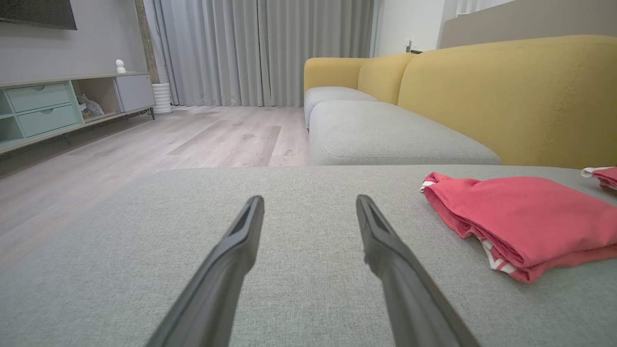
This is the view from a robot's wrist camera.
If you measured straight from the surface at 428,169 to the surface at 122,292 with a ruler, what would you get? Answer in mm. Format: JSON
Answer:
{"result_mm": 485}
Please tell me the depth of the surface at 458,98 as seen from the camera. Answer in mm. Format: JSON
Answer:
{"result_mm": 967}
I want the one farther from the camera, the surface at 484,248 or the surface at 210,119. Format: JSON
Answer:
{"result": "surface at 210,119"}
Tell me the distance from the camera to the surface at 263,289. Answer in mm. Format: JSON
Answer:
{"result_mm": 205}
